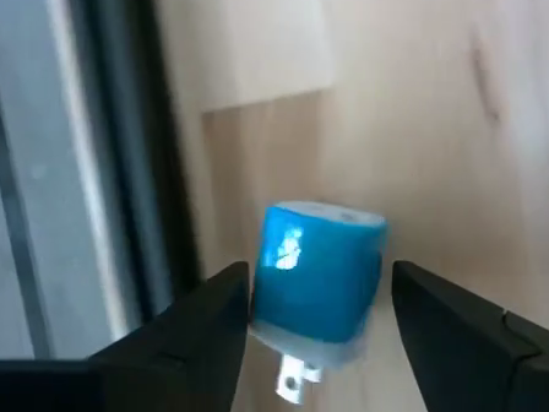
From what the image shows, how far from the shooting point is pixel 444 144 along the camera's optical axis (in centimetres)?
10.3

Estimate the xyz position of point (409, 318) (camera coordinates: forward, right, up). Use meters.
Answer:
(0.093, 0.032, -0.027)

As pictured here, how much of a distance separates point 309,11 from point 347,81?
2.2 centimetres

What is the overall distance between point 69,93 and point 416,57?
0.097m

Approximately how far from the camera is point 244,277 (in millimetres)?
95

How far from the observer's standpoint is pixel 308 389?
123 millimetres

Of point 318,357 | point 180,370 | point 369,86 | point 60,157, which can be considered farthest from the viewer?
point 60,157

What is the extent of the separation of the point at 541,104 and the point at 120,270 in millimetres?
121

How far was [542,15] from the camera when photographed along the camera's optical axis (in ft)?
0.303

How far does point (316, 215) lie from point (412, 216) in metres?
0.034

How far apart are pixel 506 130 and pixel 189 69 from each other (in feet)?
0.301

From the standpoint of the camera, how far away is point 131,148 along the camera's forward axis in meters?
0.114

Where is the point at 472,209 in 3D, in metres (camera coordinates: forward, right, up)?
(0.103, 0.052, -0.001)

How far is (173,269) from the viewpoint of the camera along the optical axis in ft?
0.391

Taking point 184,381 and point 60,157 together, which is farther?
point 60,157

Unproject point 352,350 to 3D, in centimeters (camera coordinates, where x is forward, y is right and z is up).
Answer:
(8.8, 1.7, -3.2)

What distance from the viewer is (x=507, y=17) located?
9.5 cm

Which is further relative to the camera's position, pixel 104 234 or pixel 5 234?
pixel 5 234

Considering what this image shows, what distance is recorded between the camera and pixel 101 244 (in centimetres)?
11.7

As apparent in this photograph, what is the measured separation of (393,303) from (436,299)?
26mm

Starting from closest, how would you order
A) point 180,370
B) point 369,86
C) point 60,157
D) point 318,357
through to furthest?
point 180,370, point 318,357, point 369,86, point 60,157

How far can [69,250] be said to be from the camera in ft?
0.454
